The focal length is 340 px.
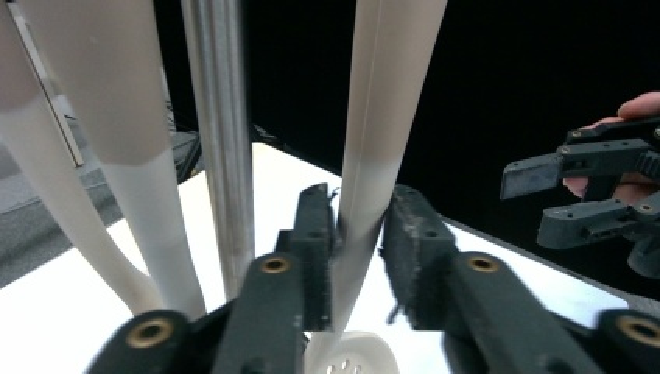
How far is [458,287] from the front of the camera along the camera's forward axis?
0.217ft

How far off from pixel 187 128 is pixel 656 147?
1608 mm

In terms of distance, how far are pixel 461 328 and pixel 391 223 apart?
3.4cm

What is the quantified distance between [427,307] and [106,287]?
0.37 m

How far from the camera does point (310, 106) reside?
4.263 ft

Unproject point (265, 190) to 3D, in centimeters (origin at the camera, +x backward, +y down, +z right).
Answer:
(-49.4, 0.5, -9.4)

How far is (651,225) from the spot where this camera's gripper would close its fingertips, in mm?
168

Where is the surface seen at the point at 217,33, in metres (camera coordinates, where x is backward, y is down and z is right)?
(-0.078, -0.036, -0.026)

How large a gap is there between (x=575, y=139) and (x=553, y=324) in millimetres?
226

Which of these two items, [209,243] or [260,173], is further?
[260,173]

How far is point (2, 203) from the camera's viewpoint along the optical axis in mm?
1290

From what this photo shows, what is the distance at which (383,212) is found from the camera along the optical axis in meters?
0.09

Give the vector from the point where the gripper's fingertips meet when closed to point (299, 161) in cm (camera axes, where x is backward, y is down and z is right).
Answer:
(-44.6, -5.1, -6.0)

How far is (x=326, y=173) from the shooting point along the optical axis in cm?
54.1

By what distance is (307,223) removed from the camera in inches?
3.35

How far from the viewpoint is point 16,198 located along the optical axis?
4.325 ft

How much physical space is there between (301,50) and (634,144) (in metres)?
1.13

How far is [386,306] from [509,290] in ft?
1.06

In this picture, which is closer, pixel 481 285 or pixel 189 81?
pixel 481 285

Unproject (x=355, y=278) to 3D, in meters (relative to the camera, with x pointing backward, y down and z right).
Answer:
(-0.108, 0.029, 0.008)

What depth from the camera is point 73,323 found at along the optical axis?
31.2 cm

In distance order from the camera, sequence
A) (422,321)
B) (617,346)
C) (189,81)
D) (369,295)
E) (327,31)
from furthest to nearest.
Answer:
(189,81) → (327,31) → (369,295) → (422,321) → (617,346)

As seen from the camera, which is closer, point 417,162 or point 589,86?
point 589,86

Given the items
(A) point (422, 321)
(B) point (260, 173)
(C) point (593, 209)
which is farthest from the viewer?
(B) point (260, 173)

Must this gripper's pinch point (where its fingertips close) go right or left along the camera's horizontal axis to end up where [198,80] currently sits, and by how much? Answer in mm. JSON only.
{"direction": "left", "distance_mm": 43}

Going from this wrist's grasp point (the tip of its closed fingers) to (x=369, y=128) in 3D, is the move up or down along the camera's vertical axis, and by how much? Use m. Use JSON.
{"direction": "up", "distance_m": 0.020}

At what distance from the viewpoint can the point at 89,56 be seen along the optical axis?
0.05 meters
